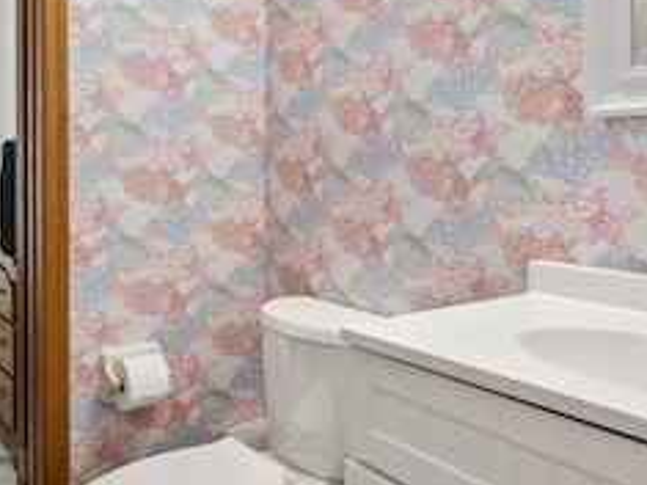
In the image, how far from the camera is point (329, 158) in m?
1.85

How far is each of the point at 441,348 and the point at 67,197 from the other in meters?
1.11

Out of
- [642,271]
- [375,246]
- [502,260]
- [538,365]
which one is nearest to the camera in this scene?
[538,365]

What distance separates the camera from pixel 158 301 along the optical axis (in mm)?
1912

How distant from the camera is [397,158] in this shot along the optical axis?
1.67 meters

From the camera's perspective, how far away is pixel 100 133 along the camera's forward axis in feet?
5.86

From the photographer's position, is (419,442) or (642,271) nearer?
(419,442)

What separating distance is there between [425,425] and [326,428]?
597 millimetres

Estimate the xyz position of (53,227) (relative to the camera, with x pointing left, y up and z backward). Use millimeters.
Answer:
(653, 41, -1729)

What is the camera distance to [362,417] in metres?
1.13

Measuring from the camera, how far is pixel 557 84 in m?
1.34

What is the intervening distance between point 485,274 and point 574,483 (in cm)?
71

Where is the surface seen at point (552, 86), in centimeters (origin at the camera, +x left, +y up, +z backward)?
(-42, 29, -135)

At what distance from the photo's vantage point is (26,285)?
5.95 feet

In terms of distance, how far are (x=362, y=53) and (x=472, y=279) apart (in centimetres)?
60

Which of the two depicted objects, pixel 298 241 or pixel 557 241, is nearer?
pixel 557 241

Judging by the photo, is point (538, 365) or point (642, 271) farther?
point (642, 271)

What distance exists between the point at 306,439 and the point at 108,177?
803 mm

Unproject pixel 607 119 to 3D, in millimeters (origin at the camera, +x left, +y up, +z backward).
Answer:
(-490, 217, -1269)

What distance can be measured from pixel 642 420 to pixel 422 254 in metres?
0.90

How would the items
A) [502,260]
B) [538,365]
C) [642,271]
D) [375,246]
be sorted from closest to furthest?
[538,365] → [642,271] → [502,260] → [375,246]

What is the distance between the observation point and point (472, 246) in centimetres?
153

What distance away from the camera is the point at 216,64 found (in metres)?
1.95
